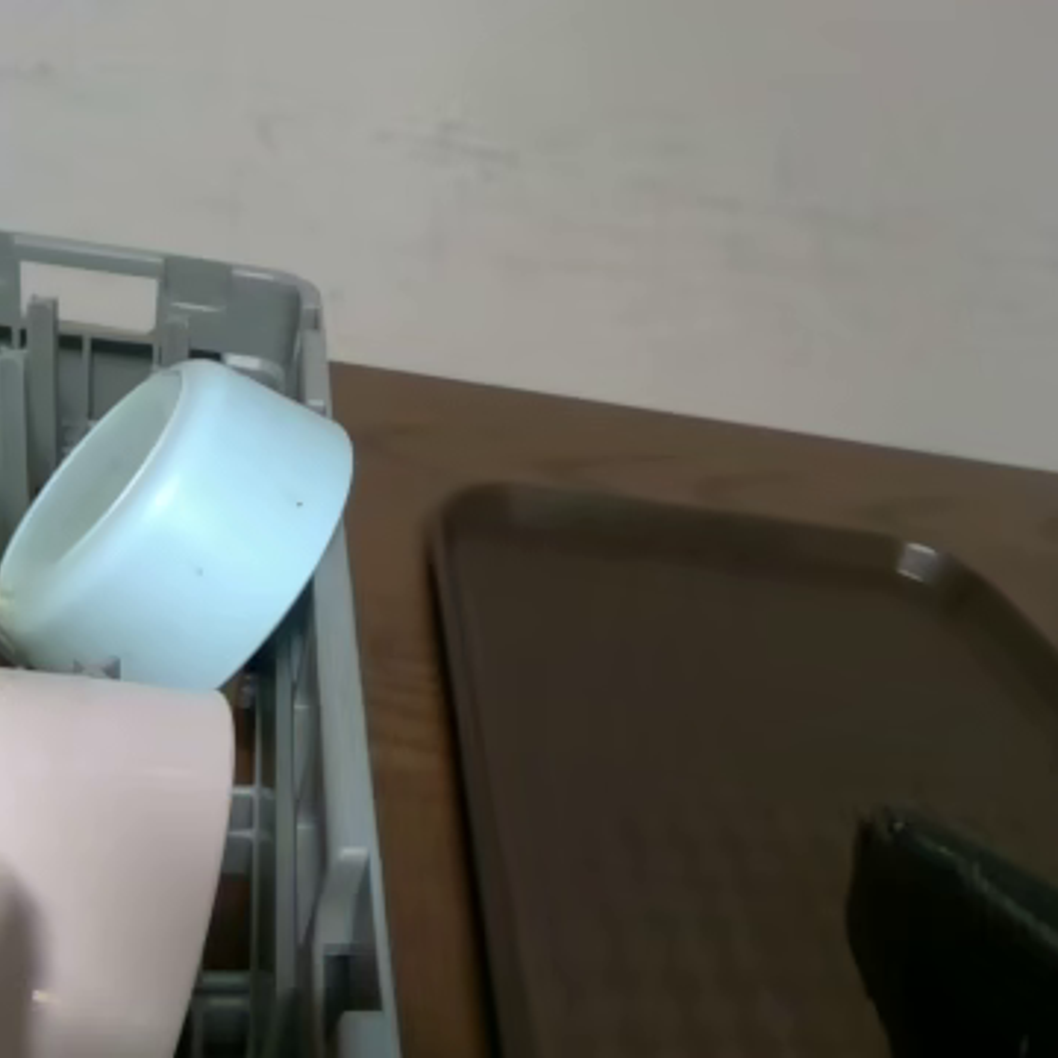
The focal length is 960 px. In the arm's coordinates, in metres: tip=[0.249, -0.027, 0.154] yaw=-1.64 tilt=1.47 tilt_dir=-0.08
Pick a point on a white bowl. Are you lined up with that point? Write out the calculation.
White bowl: pixel (171, 539)
Going straight down, the gripper lands: below the picture
Offset right in the picture ≈ -0.045 m
Offset up in the picture ≈ 0.136 m
Picture right, in the arm's axes = (cos(yaw), sin(yaw)) = (cos(-1.64), sin(-1.64)) = (-0.069, -0.998)
Picture up, in the arm's axes = (-sin(yaw), cos(yaw)) = (0.998, -0.069)
Move = offset right * picture right + offset up * picture up = -0.045 * (-0.069, -0.998) + 0.136 * (0.998, -0.069) = (0.139, 0.036) m
Target = tip + move = (0.249, -0.027) + (0.139, 0.036) = (0.388, 0.009) m
Length of the move = sqrt(0.139^2 + 0.036^2) = 0.144 m
Lined up (within 0.02 m)? 0.144 >= 0.02, so no
